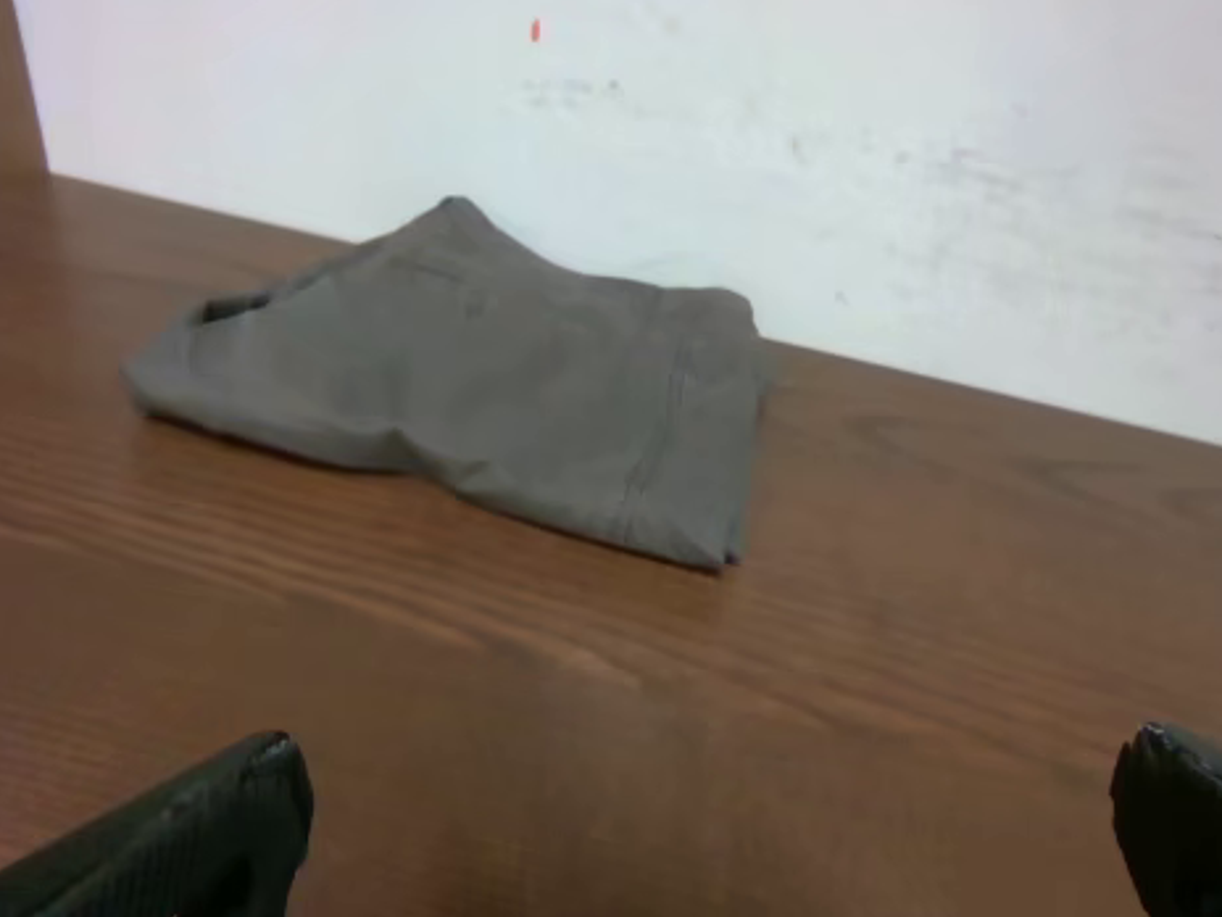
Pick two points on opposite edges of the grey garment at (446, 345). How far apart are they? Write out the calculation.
Real size ≈ 27.2 cm
Edge pixels: (257, 292), (754, 432)
Size in pixels = sqrt((754 - 257)^2 + (432 - 292)^2) = 516 px
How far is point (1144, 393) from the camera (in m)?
0.59
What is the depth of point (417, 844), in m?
0.25
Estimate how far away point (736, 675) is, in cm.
33.3
